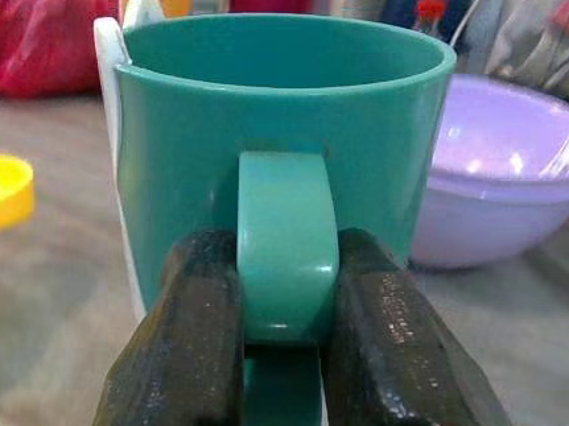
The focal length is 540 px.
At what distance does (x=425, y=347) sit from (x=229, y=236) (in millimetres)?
37

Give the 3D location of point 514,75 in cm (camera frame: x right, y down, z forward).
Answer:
(18.8, -11.3, 46.3)

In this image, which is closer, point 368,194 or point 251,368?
point 251,368

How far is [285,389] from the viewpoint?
0.083 meters

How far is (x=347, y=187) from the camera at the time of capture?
10.7 centimetres

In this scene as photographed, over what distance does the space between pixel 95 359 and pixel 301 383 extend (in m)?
0.146

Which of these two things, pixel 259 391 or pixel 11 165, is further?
pixel 11 165

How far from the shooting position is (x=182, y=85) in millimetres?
96

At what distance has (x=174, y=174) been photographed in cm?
10.5

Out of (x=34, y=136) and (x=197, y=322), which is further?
(x=34, y=136)

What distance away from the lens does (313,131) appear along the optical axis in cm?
9.7

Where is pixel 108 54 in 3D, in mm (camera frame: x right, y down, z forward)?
(-37, -34, 111)

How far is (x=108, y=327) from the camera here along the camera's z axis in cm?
22.0

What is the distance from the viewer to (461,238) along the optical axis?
25.8 cm

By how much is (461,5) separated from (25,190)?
1.363 feet

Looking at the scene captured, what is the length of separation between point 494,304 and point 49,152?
30.6cm

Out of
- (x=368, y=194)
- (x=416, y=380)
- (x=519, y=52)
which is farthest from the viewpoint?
(x=519, y=52)

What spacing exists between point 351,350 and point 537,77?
0.449m

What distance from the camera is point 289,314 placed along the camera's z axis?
2.94 inches

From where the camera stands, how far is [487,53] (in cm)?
48.9

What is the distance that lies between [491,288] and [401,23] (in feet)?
0.950

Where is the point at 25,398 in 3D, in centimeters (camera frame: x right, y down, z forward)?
(-9.2, 6.6, 17.9)

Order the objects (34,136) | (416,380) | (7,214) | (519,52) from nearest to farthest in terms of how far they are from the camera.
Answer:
(416,380)
(7,214)
(34,136)
(519,52)
